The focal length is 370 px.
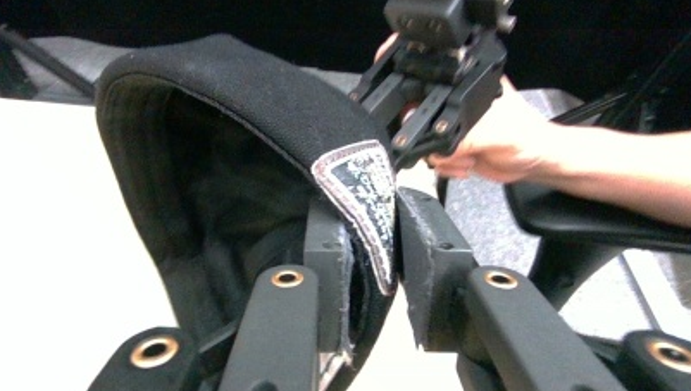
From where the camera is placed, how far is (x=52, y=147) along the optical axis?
14.78 inches

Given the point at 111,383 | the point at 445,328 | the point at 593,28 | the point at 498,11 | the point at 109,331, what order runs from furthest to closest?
1. the point at 593,28
2. the point at 109,331
3. the point at 498,11
4. the point at 445,328
5. the point at 111,383

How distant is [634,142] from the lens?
1.065 ft

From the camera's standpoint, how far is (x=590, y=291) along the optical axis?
1304 millimetres

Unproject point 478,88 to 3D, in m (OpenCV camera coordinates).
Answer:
(0.076, -0.062, 0.216)

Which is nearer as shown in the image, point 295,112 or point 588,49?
point 295,112

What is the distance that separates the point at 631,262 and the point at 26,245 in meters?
1.73

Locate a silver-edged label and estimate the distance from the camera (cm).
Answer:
(364, 192), 9.2 cm

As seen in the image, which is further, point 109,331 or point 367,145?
point 109,331

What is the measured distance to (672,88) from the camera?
57.53 inches

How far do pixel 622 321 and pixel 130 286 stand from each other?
4.931 ft

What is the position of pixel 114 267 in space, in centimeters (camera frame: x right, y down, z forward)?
(-19.4, 6.1, 30.6)

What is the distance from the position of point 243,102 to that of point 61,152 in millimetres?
390

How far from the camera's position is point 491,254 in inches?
45.06

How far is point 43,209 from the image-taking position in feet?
1.08

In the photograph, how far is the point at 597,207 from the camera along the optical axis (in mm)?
365

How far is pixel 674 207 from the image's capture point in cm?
33.6

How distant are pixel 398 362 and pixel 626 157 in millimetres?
254
